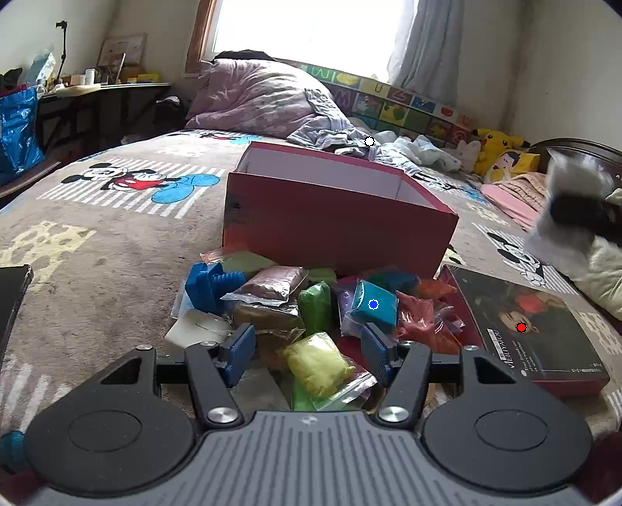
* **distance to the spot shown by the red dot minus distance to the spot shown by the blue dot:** 5 cm
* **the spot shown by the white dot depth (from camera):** 114 cm
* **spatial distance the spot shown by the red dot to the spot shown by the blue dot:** 22 cm
